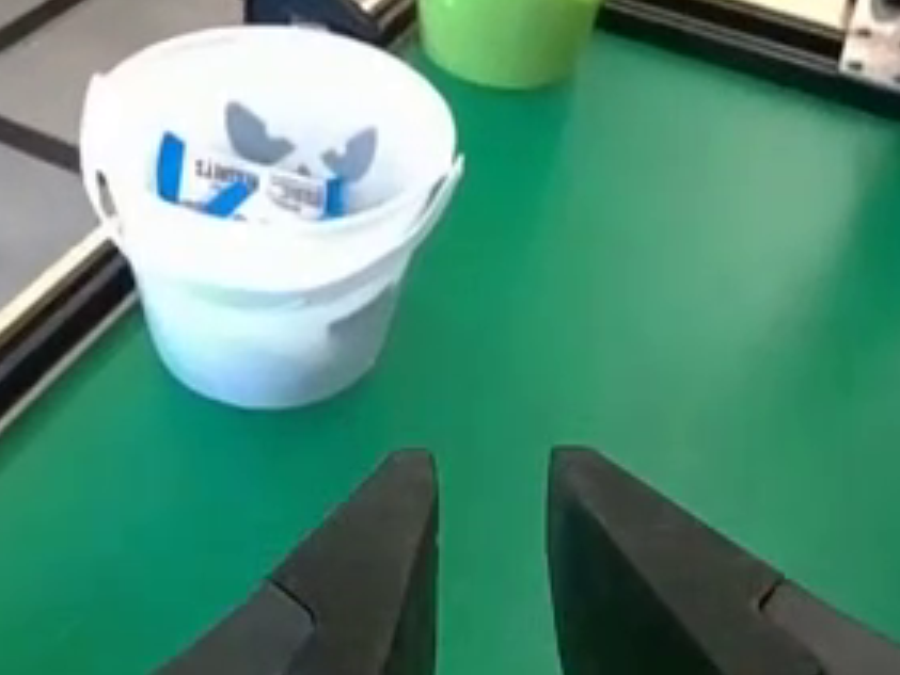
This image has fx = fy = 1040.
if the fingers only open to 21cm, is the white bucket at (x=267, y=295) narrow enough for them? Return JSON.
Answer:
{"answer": true}
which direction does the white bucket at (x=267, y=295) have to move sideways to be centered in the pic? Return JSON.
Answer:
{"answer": "right"}
